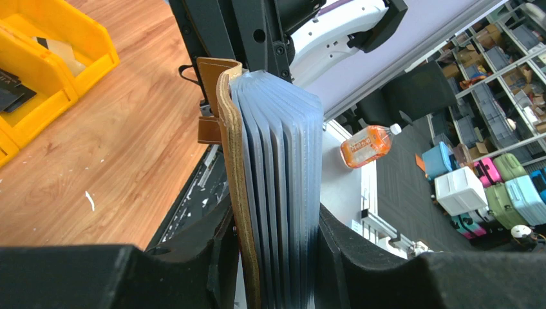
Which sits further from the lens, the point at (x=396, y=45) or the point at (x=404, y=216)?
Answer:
The point at (x=404, y=216).
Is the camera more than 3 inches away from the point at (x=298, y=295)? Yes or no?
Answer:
Yes.
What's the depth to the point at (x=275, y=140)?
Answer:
Approximately 2.8 inches.
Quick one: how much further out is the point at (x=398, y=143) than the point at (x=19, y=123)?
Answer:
Approximately 126.9 inches.
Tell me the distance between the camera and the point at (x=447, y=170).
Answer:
Approximately 140.7 inches.
